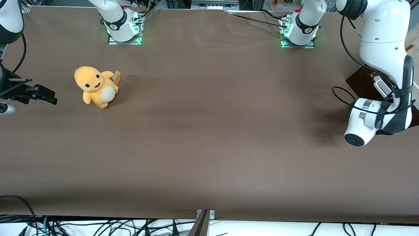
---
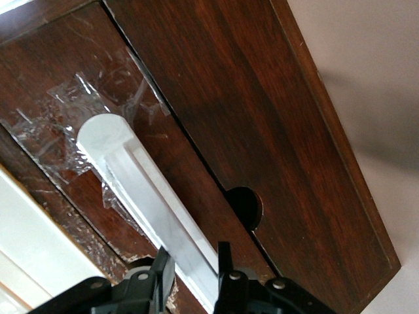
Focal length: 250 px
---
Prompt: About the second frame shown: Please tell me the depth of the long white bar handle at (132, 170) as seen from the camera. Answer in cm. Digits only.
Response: 13.6

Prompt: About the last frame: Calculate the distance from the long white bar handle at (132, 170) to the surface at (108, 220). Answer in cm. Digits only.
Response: 5.3

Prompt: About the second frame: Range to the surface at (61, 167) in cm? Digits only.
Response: 15.0

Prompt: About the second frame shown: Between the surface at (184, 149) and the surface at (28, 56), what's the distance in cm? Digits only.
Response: 10.5

